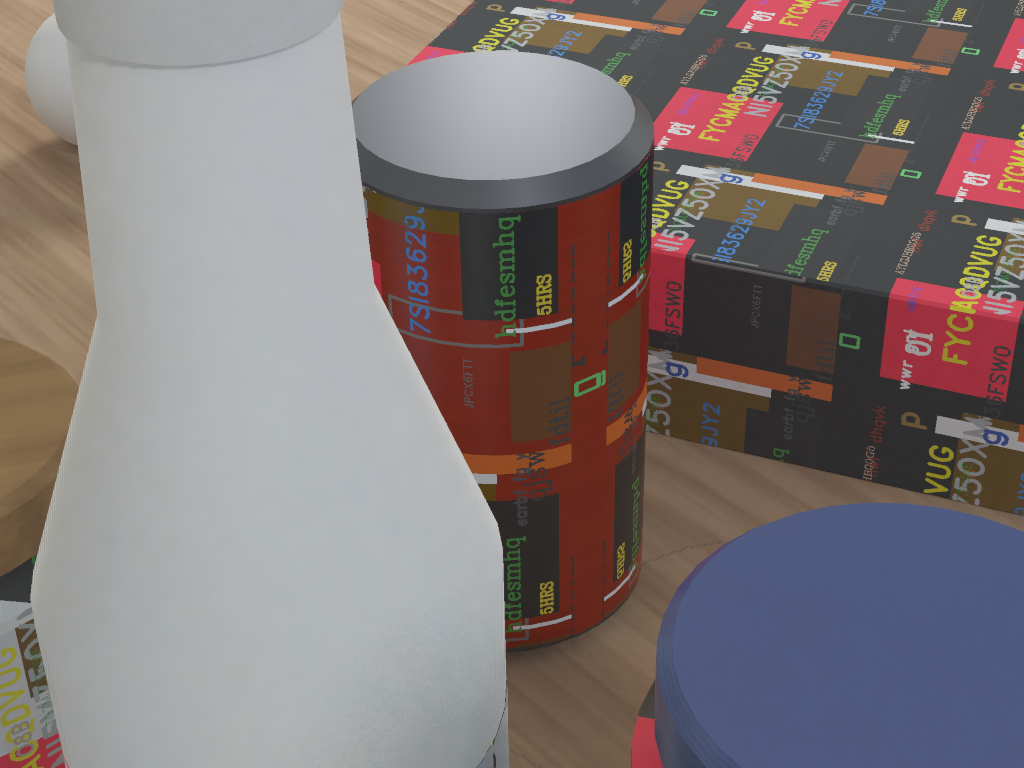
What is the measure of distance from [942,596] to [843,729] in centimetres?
2.9

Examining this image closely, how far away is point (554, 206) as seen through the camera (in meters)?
0.35

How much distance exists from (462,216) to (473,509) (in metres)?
0.13

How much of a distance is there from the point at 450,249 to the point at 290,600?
0.16 meters

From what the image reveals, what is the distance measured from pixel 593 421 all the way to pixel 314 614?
18.3cm

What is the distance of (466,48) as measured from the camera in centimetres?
55.5

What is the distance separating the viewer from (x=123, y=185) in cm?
19.1

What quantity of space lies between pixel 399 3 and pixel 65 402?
427 millimetres

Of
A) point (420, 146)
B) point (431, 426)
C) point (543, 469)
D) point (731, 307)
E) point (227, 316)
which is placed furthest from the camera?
point (731, 307)

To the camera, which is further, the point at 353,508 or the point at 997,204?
the point at 997,204

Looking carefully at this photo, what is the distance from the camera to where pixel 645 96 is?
527mm

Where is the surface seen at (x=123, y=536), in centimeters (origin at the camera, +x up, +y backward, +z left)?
(-1.7, -21.0, 4.4)

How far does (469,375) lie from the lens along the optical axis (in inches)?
14.68

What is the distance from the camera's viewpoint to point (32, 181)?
2.000 ft

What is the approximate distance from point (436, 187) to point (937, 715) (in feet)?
0.54

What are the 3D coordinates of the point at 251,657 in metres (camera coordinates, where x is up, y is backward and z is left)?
(-0.031, -0.210, 0.030)

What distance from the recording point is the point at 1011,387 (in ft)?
1.44

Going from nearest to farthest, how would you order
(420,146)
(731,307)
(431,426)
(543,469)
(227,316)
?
(227,316) < (431,426) < (420,146) < (543,469) < (731,307)

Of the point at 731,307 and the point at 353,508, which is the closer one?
the point at 353,508

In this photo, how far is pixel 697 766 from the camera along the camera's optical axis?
0.22 metres

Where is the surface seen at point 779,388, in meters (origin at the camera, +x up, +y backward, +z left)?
(-0.001, -0.465, -0.067)

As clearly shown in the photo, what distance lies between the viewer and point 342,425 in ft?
0.68

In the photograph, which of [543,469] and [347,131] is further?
[543,469]
